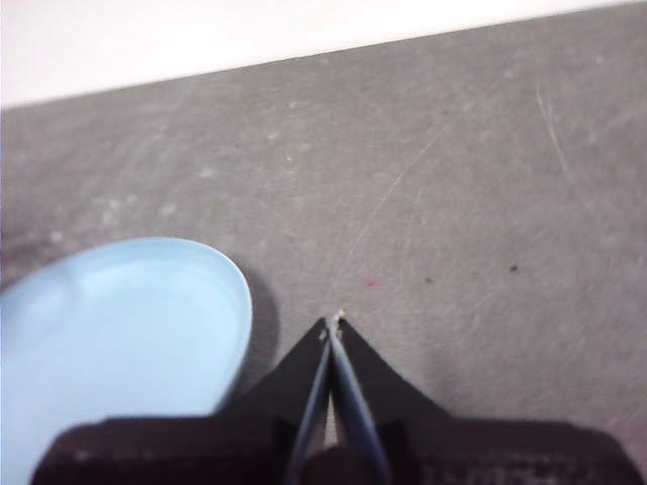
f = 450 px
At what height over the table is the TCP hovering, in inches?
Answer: around 4 inches
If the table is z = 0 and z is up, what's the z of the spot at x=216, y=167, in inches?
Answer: around 0 inches
